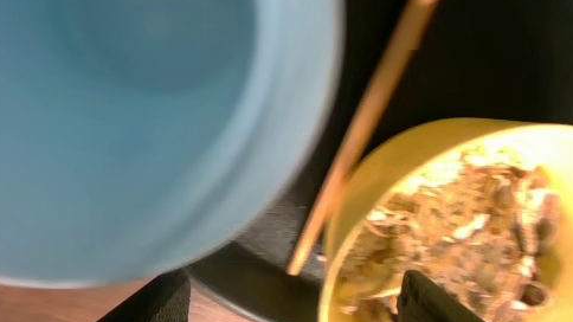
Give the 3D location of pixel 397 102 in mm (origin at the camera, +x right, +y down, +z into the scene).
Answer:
(42, -22, 144)

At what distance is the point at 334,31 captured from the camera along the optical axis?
0.428 feet

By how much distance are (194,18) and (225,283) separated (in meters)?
0.10

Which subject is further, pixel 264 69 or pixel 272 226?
pixel 272 226

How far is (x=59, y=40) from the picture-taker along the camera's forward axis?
4.81 inches

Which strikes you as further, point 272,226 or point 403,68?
point 272,226

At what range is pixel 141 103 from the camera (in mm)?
134

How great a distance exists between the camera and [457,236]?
146 mm

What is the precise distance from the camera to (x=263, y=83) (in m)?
0.14

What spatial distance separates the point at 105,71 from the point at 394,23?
0.10m

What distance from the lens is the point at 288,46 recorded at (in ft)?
0.43

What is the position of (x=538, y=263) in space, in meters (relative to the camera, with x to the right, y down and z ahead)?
(0.108, 0.044, 0.163)

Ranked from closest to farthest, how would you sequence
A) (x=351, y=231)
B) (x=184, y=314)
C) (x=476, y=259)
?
(x=184, y=314)
(x=351, y=231)
(x=476, y=259)

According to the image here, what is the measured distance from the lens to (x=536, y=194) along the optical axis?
152 mm

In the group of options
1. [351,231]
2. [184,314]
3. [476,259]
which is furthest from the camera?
[476,259]

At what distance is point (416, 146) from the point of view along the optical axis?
0.13 meters

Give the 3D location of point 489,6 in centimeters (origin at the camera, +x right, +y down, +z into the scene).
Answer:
(7.3, -5.5, 13.4)

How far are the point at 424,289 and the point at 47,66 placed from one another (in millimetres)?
127

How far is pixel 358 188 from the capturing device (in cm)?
13.8

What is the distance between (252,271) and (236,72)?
0.268 feet

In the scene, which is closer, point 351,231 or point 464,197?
point 351,231

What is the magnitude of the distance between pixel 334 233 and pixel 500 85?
0.09 meters

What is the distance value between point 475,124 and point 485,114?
0.066 ft
